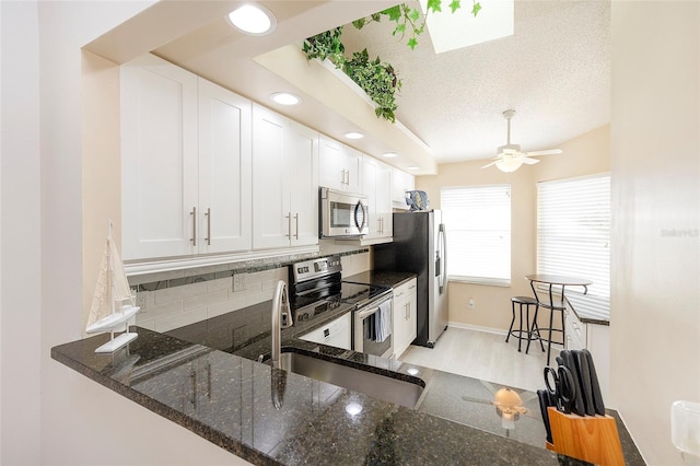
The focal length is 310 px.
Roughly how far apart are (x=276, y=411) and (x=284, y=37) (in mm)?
1316

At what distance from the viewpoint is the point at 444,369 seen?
3.42 metres

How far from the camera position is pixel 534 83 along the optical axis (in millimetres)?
2336

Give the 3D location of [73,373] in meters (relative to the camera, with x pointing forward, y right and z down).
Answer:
(1.19, -1.08, 0.55)

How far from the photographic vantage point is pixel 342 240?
119 inches

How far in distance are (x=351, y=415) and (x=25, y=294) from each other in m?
1.54

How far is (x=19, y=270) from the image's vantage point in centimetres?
131

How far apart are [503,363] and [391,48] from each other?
139 inches

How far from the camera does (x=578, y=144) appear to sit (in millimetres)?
3637

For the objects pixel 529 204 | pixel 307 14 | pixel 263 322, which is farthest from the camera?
pixel 529 204

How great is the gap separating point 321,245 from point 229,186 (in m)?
1.47

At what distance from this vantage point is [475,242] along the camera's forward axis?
476 centimetres

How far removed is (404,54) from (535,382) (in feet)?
10.9

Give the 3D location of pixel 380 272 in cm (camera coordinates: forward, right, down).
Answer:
(402, 40, 53)

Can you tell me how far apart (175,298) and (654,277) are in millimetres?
1993

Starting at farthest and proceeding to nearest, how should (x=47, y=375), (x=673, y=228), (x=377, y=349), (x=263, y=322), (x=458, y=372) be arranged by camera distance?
(x=458, y=372), (x=377, y=349), (x=263, y=322), (x=47, y=375), (x=673, y=228)

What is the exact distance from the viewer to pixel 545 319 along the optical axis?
4.18m

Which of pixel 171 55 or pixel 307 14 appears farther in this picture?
pixel 171 55

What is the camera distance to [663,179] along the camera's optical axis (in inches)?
21.8

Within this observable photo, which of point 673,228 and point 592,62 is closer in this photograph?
point 673,228

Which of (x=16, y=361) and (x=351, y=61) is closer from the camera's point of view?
(x=16, y=361)

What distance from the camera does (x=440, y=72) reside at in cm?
221

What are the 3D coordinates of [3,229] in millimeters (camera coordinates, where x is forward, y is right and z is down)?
(1285, -1457, -16)
